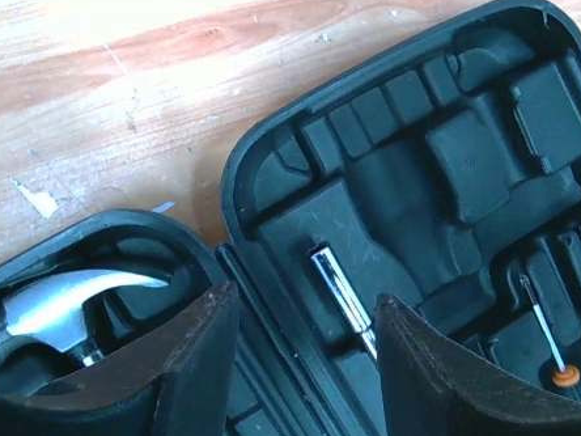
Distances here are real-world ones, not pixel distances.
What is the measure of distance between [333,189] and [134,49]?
8.5cm

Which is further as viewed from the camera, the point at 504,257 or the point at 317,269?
the point at 504,257

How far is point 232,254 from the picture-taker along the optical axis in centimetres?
16.7

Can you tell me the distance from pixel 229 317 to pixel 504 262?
0.118m

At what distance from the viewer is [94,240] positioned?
0.536 feet

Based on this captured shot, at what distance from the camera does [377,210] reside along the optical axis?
7.46 inches

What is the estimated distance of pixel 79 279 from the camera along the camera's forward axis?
0.531ft

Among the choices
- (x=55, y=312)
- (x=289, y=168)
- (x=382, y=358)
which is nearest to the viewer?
(x=382, y=358)

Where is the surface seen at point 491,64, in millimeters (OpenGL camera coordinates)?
(74, 57, -188)

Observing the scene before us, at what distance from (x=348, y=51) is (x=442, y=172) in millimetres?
59

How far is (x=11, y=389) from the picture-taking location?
161 millimetres

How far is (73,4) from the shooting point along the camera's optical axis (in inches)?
6.99

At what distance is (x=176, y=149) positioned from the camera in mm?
189

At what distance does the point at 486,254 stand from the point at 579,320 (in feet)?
0.152

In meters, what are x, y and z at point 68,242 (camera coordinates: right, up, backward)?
(-0.068, -0.008, -0.158)

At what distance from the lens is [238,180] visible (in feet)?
0.568

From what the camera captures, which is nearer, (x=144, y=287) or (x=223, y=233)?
(x=144, y=287)

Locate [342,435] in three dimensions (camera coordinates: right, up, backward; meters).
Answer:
(0.018, -0.077, -0.178)

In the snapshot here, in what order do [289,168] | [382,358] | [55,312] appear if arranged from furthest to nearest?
1. [289,168]
2. [55,312]
3. [382,358]

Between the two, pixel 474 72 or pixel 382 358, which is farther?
pixel 474 72

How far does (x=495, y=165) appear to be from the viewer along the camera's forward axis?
0.186 m

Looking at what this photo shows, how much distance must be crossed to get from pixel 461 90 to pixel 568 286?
8.8 cm

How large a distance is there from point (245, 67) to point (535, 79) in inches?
4.19
